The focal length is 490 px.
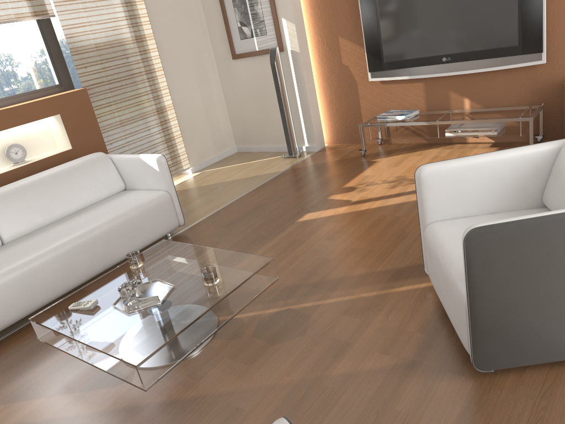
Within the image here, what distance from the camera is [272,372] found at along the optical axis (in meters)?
2.17

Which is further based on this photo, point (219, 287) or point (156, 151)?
point (156, 151)

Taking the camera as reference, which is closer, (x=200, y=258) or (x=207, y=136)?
(x=200, y=258)

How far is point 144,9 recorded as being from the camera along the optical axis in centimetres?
497

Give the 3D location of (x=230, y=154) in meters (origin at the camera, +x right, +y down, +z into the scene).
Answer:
(-0.64, -0.72, 6.10)

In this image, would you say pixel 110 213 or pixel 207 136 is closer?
pixel 110 213

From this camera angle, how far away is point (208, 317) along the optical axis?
2199 mm

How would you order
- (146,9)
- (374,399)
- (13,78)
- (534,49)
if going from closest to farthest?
1. (374,399)
2. (534,49)
3. (13,78)
4. (146,9)

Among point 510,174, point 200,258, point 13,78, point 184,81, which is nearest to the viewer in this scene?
point 510,174

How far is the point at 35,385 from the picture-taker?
96.0 inches

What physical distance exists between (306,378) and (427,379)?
1.64ft

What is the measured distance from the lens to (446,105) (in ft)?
15.3

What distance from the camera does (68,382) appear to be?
7.88ft

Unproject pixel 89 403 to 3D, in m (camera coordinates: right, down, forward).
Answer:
(-0.88, 0.87, 2.23)

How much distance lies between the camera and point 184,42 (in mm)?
5424

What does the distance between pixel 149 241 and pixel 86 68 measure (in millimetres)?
1951

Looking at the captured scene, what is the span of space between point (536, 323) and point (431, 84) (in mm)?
3355

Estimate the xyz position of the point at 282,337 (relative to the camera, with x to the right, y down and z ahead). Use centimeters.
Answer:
(0, 61, 240)

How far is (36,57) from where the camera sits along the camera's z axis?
4.42 m

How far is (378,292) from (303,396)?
0.80 meters

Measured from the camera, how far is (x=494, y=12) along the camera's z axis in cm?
402

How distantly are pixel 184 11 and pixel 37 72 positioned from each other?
1.77 metres

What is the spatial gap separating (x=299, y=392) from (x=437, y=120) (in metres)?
3.06
